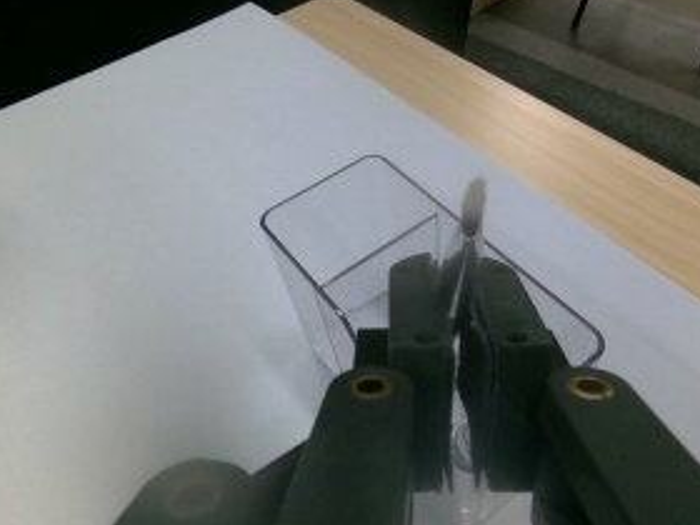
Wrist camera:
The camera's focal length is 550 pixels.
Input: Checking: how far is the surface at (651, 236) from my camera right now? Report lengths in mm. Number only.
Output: 340
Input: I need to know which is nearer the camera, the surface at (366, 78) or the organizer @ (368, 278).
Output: organizer @ (368, 278)
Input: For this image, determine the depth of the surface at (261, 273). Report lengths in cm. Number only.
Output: 33.6
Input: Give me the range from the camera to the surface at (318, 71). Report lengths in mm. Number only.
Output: 465
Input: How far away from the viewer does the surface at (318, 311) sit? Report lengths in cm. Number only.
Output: 21.5
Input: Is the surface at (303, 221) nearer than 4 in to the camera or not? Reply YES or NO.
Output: NO
